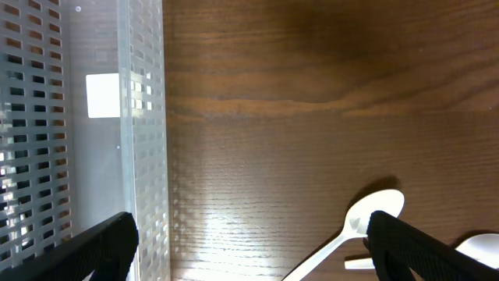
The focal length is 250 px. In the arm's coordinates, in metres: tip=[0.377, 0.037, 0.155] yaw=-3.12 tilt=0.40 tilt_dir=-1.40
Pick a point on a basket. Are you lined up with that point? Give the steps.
Basket: pixel (144, 117)
Going straight down, the gripper lands at: (258, 168)
Gap right in the image ≈ -0.094 m
Gap up in the image ≈ 0.050 m
Image right, in the arm's axes = (cos(yaw), sin(yaw)) = (cos(-3.12), sin(-3.12)) = (-1.000, -0.022)
Image up, in the arm's axes = (-sin(yaw), cos(yaw)) = (0.022, -1.000)
Move = gap right · image right + gap up · image up = -0.094 · (-1.000, -0.022) + 0.050 · (0.022, -1.000) = (0.095, -0.048) m
New position = tip + move = (0.377, 0.037) + (0.095, -0.048) = (0.472, -0.011) m
Length of the move = √(0.095² + (-0.048)²) = 0.106 m
Lined up (within 0.02 m)? 0.106 ≥ 0.02, so no
